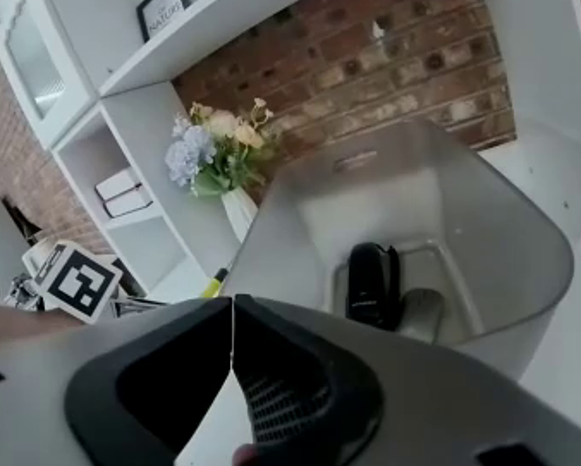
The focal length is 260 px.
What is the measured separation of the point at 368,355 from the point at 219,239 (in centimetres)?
57.1

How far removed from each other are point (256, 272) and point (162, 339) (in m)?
0.218

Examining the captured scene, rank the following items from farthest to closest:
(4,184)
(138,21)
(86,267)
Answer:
(4,184)
(138,21)
(86,267)

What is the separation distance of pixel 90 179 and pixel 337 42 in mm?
705

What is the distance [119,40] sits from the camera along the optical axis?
37.5 cm

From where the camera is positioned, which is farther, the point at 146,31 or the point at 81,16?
the point at 146,31

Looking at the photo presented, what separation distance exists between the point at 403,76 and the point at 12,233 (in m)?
2.810

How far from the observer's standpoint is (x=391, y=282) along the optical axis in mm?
442

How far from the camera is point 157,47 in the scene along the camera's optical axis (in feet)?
0.905

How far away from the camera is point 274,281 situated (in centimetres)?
32.0

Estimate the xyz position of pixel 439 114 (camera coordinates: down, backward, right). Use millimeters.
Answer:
(-244, -523, 343)

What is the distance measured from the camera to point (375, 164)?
1.431ft

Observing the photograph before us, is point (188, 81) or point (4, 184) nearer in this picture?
point (188, 81)

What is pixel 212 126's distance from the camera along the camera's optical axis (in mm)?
469

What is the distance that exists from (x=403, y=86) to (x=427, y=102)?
0.211ft

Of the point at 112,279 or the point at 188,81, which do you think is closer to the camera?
the point at 112,279

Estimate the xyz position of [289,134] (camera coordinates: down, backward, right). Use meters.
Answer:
(-0.244, -0.629, 0.003)

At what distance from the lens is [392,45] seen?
453mm

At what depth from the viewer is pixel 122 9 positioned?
1.225 feet

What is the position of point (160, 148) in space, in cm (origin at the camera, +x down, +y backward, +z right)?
(-17.0, -47.6, -26.9)

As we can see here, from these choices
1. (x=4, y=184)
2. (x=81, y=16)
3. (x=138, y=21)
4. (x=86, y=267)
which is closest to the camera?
(x=86, y=267)

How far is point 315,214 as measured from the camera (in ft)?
1.631

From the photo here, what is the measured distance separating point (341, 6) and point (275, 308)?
1.940 feet
